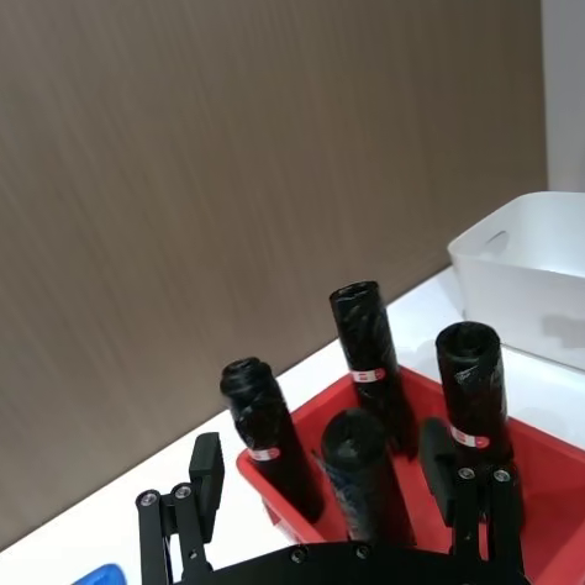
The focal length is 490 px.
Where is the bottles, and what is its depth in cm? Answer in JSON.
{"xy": [363, 480], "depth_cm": 26.8}
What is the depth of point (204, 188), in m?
0.523
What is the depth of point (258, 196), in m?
0.560
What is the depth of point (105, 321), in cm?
49.6
